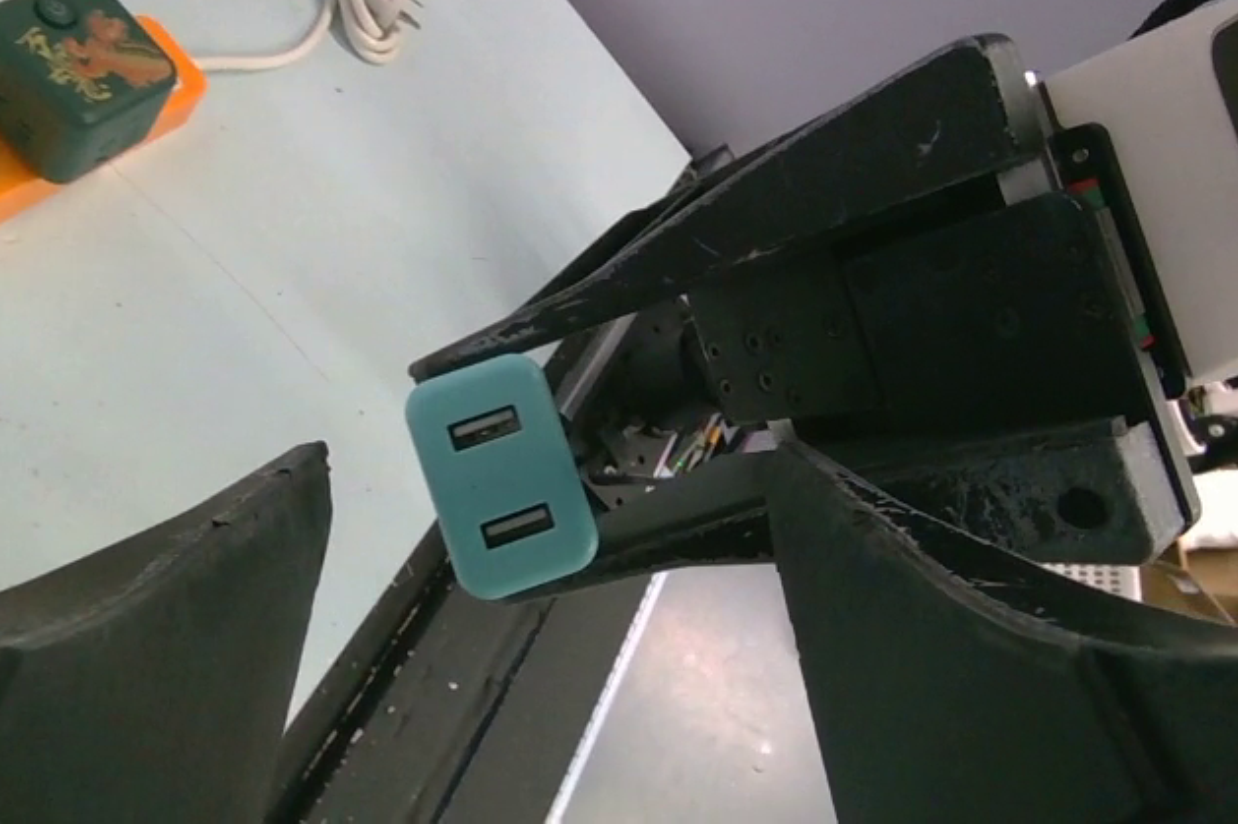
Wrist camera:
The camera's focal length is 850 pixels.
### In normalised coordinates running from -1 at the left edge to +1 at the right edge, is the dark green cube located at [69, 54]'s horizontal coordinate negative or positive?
Negative.

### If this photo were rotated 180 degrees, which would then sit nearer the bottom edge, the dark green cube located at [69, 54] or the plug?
The dark green cube.

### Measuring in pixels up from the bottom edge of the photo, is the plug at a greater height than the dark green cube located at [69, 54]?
No.

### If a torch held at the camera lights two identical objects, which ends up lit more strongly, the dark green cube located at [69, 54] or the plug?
The plug.

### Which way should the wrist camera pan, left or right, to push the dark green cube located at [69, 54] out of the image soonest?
Right.

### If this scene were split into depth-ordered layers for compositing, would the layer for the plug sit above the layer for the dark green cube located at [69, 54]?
Yes.

